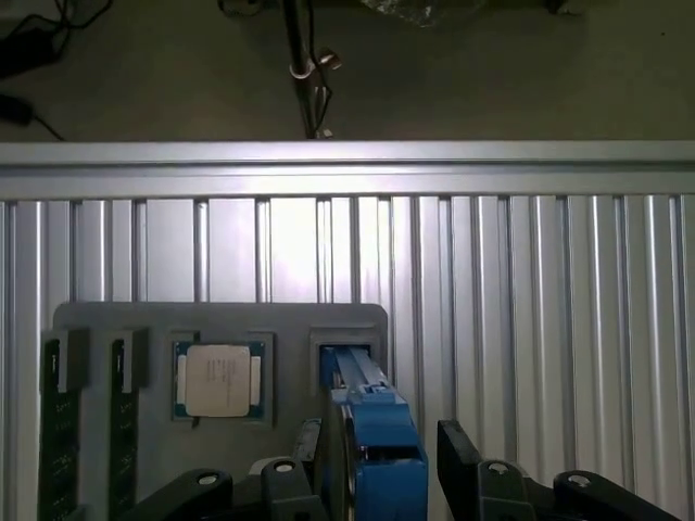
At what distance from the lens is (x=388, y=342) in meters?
0.27

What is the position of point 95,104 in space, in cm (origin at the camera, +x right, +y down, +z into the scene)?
(-64.6, -41.3, 108.5)

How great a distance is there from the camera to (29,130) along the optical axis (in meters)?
1.07

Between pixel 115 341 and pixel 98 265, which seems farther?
pixel 98 265

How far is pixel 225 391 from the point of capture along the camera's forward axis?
24.7 cm

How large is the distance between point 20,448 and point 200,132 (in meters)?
0.96

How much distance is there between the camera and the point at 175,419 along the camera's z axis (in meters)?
0.25

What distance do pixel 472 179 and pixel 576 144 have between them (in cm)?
7.5

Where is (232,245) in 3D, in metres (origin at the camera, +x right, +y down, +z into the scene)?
(-0.073, -0.013, 0.273)

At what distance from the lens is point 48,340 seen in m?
0.23

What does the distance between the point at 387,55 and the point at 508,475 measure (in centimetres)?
118.7

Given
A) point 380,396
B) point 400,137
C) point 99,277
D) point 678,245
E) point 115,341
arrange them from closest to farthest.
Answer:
1. point 380,396
2. point 115,341
3. point 99,277
4. point 678,245
5. point 400,137

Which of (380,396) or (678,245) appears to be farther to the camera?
(678,245)

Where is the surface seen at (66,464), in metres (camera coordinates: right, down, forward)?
(-0.162, 0.115, 0.245)

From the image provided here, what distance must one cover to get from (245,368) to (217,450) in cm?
5.7

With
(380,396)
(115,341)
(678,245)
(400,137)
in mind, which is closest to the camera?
(380,396)

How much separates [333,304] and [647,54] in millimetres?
1378

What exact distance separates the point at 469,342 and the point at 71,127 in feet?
3.91

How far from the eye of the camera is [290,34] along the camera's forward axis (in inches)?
14.66

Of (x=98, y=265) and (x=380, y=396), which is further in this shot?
(x=98, y=265)

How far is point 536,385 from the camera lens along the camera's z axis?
0.914ft

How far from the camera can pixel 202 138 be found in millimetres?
1095

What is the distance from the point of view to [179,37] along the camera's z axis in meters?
1.11
